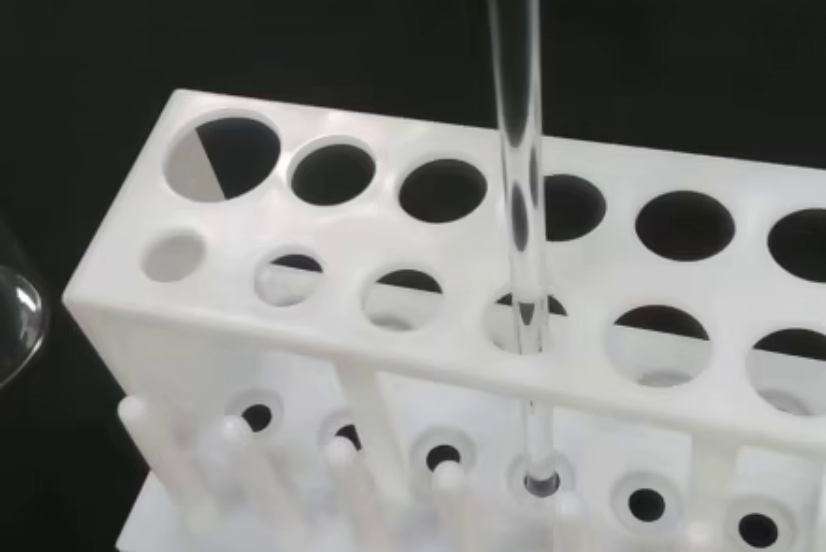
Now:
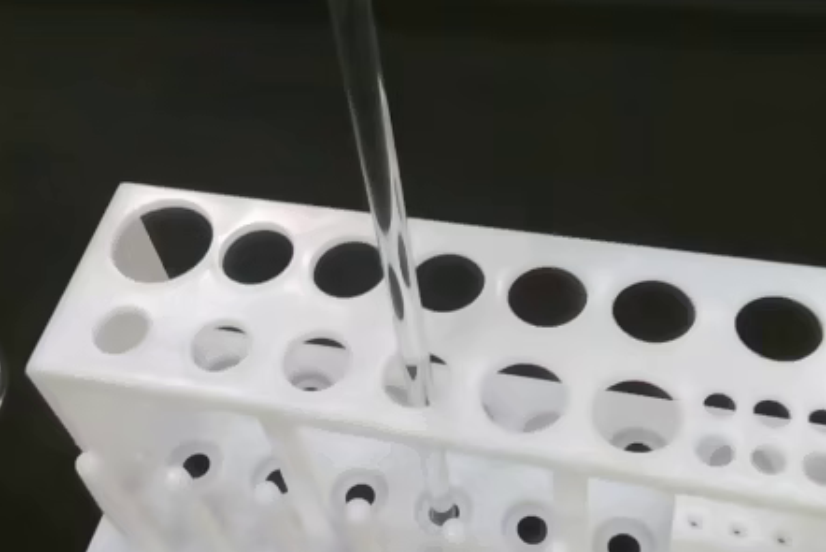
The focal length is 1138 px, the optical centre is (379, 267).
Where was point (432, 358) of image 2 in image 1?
[548, 295]
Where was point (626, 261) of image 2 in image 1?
[785, 184]
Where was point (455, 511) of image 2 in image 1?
[555, 481]
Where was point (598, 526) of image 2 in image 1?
[729, 504]
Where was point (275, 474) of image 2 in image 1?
[348, 429]
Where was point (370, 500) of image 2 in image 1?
[459, 463]
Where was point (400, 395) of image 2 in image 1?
[501, 340]
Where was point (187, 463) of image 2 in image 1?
[247, 413]
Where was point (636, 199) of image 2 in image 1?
[768, 127]
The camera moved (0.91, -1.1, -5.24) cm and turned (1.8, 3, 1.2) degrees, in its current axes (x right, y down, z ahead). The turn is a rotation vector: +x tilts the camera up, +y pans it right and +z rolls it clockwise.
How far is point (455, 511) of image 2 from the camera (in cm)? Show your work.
Match in image 1: (555, 481)
Lens distortion: small
Without the rotation = (555, 481) rotated by (-1.8, -3, -1.2) degrees = (500, 514)
Shift in x = 500 - 455 = 45 px
Pixels from centre = 500 - 379 = 121 px
Depth = (focal length * move right - pixels from centre * move ahead) / shift = (1138 * 0.91 - 121 * (-5.24)) / 45 = (1035.58 - (-634.04)) / 45 = 1669.62 / 45 = 37.1 cm
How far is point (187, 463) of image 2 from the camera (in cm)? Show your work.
Match in image 1: (247, 413)
Lens distortion: small
Without the rotation = (247, 413) rotated by (-1.8, -3, -1.2) degrees = (189, 454)
Shift in y = 454 - 463 = -9 px, too small to triangulate
Estimated depth: about 40.2 cm
